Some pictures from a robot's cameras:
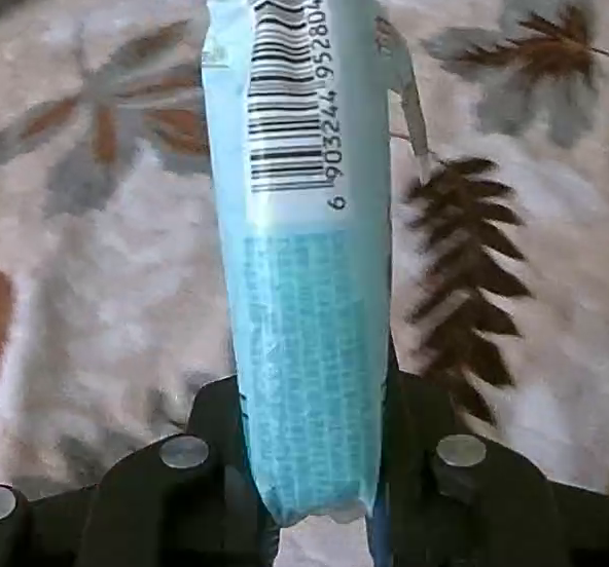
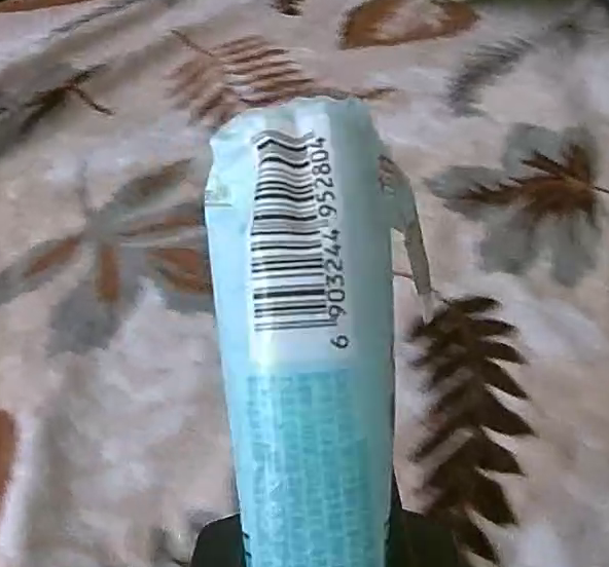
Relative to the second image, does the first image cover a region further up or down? down
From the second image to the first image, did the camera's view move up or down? down
